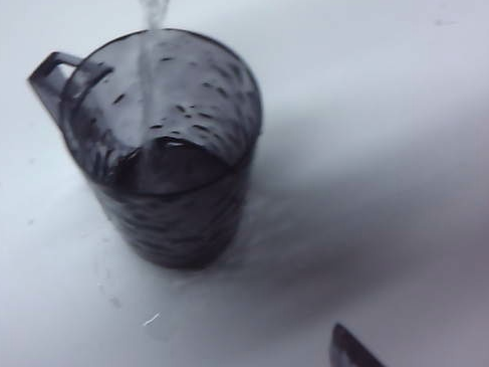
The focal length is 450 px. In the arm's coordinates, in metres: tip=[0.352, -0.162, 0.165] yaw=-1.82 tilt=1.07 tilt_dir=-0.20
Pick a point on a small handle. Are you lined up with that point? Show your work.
Small handle: at (56, 78)
Spot straight below the gripper: below the picture
Offset right in the picture ~ -0.055 m
Offset up in the picture ~ 0.113 m
Picture right, in the arm's axes = (cos(yaw), sin(yaw)) = (cos(-1.82), sin(-1.82)) = (-0.247, -0.969)
Picture up, in the arm's axes = (-sin(yaw), cos(yaw)) = (0.969, -0.247)
Move = offset right * picture right + offset up * picture up = -0.055 * (-0.247, -0.969) + 0.113 * (0.969, -0.247) = (0.123, 0.025) m
Goal = tip + move = (0.352, -0.162) + (0.123, 0.025) = (0.475, -0.137) m
Distance to move = sqrt(0.123**2 + 0.025**2) = 0.126 m
Lined up (within 0.02 m)? 0.126 >= 0.02, so no
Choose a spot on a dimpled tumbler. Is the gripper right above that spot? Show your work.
Dimpled tumbler: at (167, 148)
Spot straight below the gripper: below the picture
Offset right in the picture ~ -0.015 m
Offset up in the picture ~ 0.121 m
Picture right, in the arm's axes = (cos(yaw), sin(yaw)) = (cos(-1.82), sin(-1.82)) = (-0.247, -0.969)
Picture up, in the arm's axes = (-sin(yaw), cos(yaw)) = (0.969, -0.247)
Move = offset right * picture right + offset up * picture up = -0.015 * (-0.247, -0.969) + 0.121 * (0.969, -0.247) = (0.121, -0.015) m
Goal = tip + move = (0.352, -0.162) + (0.121, -0.015) = (0.473, -0.177) m
Distance to move = sqrt(0.121**2 + (-0.015)**2) = 0.122 m
Lined up (within 0.02 m)? 0.122 >= 0.02, so no
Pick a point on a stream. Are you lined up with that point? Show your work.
Stream: at (151, 48)
Spot straight below the gripper: below the picture
Offset right in the picture ~ -0.014 m
Offset up in the picture ~ 0.123 m
Picture right, in the arm's axes = (cos(yaw), sin(yaw)) = (cos(-1.82), sin(-1.82)) = (-0.247, -0.969)
Picture up, in the arm's axes = (-sin(yaw), cos(yaw)) = (0.969, -0.247)
Move = offset right * picture right + offset up * picture up = -0.014 * (-0.247, -0.969) + 0.123 * (0.969, -0.247) = (0.123, -0.017) m
Goal = tip + move = (0.352, -0.162) + (0.123, -0.017) = (0.475, -0.179) m
Distance to move = sqrt(0.123**2 + (-0.017)**2) = 0.124 m
Lined up (within 0.02 m)? 0.124 >= 0.02, so no
